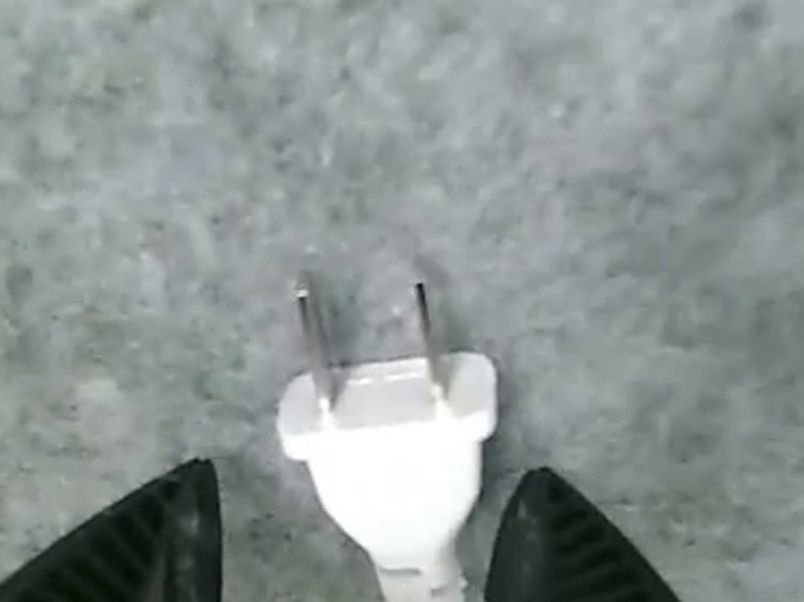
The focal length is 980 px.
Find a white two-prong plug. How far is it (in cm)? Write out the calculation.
Location: (388, 434)
Opposite edges: (282, 448), (479, 476)
Apparent size = √((479 − 282)² + (476 − 448)²) = 199 px
Actual size ≈ 2.5 cm
Depth = focal length × actual size ÷ apparent size = 980 × 2.5 ÷ 199 = 12.3 cm
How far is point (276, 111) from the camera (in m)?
0.110
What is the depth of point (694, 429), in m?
0.129
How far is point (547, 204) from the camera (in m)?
0.115
